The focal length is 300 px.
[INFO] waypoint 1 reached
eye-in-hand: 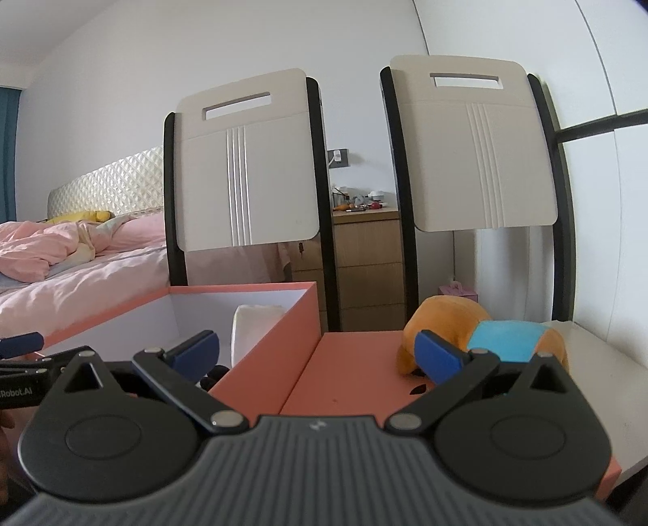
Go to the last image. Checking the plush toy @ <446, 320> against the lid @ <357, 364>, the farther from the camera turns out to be the lid.
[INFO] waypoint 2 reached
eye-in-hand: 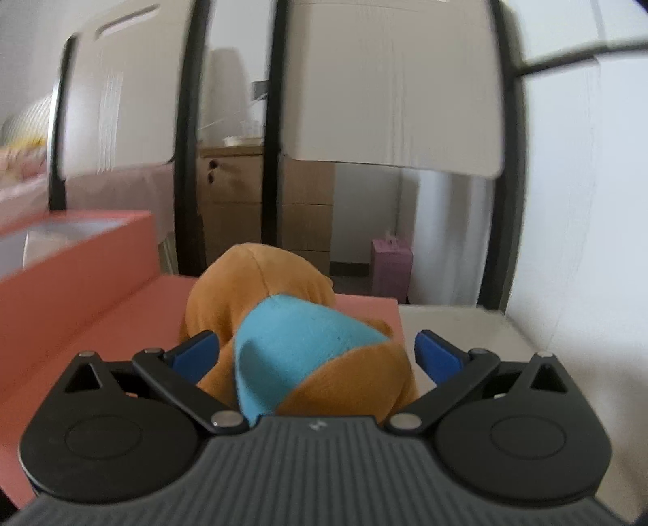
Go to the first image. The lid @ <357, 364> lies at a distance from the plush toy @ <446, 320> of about 12.6 cm.
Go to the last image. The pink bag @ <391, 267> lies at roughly 99.5 cm from the camera.
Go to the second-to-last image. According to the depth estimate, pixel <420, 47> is 112.3 cm from the camera.
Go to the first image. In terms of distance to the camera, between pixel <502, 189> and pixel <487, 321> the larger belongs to pixel <502, 189>.
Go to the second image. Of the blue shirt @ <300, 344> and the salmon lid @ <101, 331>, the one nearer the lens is the blue shirt.
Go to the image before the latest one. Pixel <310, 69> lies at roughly 123.1 cm from the camera.
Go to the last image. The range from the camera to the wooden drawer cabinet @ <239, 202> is 83.4 cm.
